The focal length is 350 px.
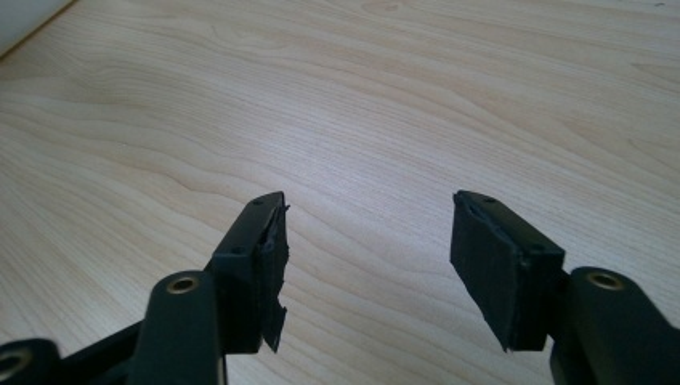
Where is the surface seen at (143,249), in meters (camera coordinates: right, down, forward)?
(-0.110, 0.032, 0.194)

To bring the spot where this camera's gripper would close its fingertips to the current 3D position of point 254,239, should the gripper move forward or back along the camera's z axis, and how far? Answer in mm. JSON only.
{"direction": "back", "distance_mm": 37}

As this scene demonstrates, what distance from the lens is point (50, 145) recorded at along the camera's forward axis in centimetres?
24.9

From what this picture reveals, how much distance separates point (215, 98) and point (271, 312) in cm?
20.5

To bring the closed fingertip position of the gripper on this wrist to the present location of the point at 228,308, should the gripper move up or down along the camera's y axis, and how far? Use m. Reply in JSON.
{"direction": "down", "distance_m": 0.017}

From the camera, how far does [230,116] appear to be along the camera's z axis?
23.5 cm

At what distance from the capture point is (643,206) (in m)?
0.164

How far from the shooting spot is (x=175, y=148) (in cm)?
22.8

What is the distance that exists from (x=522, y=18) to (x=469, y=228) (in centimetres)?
21.6

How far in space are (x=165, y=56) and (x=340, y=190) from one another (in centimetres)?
19.6

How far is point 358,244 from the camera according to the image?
17.7cm

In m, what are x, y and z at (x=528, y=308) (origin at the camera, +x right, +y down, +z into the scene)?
(0.038, 0.024, 0.070)

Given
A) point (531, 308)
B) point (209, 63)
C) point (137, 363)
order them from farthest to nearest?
point (209, 63) → point (531, 308) → point (137, 363)

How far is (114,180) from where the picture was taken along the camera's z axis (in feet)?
0.730

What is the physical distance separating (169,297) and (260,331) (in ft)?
0.067

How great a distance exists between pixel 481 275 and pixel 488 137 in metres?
0.133

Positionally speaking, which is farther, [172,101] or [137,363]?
[172,101]

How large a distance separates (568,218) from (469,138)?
0.064m

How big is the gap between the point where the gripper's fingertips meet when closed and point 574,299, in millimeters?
61

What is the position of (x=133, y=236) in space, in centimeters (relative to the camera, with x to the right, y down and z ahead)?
(-11.8, 2.6, 20.0)

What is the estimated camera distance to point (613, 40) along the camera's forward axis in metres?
0.214

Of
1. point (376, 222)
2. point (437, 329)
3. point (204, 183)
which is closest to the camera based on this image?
point (437, 329)

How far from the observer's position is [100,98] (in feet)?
0.873

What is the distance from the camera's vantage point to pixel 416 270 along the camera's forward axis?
6.54 inches

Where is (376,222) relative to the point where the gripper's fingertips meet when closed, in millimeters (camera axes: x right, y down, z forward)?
(10, 9, 69)

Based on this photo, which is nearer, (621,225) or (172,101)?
(621,225)

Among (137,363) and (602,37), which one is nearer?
(137,363)
